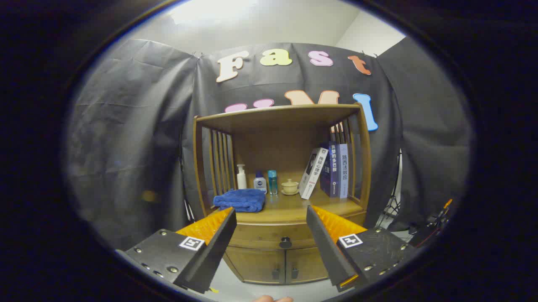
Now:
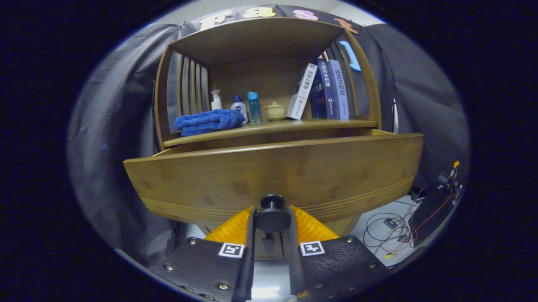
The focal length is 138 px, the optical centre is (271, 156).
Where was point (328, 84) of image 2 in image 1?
[334, 169]
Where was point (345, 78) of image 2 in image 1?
[349, 161]
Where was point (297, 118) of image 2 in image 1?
[307, 198]
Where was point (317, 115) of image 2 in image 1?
[323, 189]
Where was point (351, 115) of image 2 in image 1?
[348, 196]
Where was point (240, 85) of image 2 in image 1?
[260, 155]
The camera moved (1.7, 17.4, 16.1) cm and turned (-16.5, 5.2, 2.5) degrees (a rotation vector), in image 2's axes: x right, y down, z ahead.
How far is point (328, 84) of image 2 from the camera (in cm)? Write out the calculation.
Match in image 1: (334, 169)
Lens distortion: too large to triangulate
Depth ≈ 37.5 cm
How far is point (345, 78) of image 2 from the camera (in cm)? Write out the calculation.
Match in image 1: (349, 161)
Lens distortion: too large to triangulate
Depth ≈ 32.8 cm
